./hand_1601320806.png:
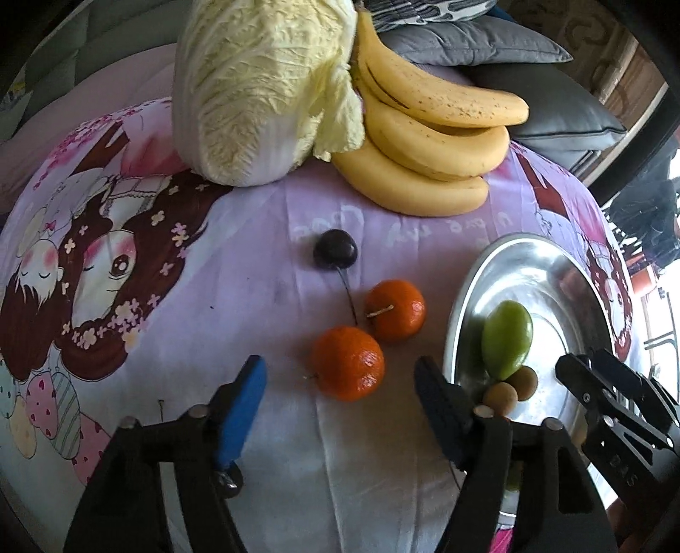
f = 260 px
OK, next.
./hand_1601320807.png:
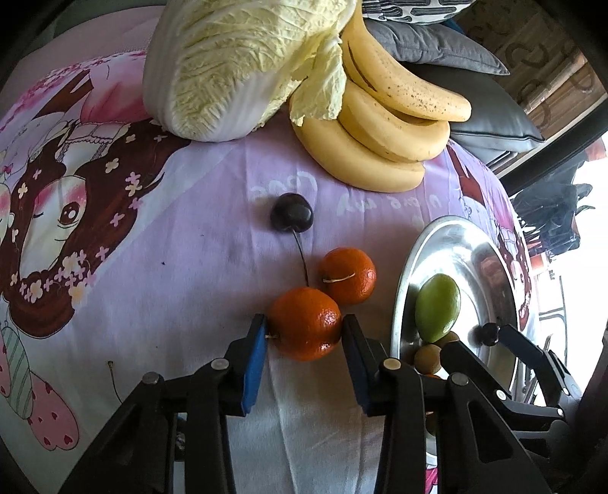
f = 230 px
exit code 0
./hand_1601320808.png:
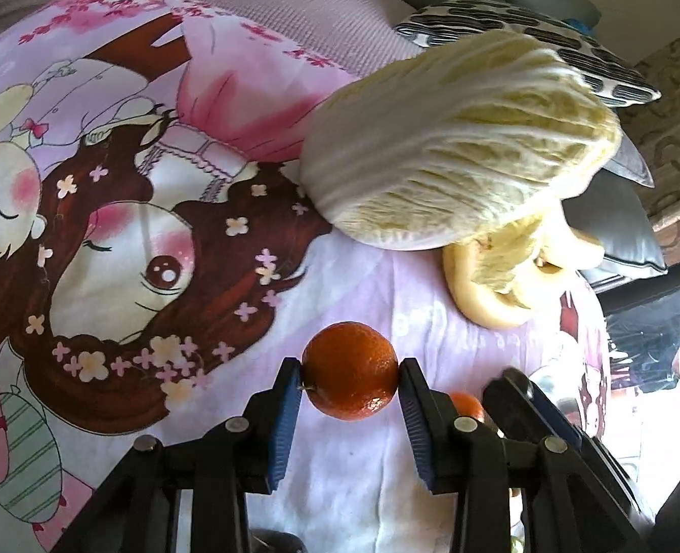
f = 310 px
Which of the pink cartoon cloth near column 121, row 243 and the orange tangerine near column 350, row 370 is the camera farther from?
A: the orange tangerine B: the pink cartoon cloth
B
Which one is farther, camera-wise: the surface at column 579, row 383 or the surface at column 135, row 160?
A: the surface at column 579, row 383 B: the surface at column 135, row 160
A
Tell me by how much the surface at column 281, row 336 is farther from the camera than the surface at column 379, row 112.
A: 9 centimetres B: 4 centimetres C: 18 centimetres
B
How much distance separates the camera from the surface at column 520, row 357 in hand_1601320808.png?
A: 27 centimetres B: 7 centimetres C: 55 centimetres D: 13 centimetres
A
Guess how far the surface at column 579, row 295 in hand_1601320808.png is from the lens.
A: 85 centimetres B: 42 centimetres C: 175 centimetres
B
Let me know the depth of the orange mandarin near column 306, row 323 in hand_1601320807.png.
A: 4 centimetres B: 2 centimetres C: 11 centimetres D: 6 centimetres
C
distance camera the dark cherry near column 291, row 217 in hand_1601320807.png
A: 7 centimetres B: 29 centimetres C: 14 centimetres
C
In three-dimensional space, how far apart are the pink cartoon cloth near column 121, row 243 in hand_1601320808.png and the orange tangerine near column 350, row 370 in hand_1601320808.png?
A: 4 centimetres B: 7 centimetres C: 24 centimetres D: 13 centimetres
D
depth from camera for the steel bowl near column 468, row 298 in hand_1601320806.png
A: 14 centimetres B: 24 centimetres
A
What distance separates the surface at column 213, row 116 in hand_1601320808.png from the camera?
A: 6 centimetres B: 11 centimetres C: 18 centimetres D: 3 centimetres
C
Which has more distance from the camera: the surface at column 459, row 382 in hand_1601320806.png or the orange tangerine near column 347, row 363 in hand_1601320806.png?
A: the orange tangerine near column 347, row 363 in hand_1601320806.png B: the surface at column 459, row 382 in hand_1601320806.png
B
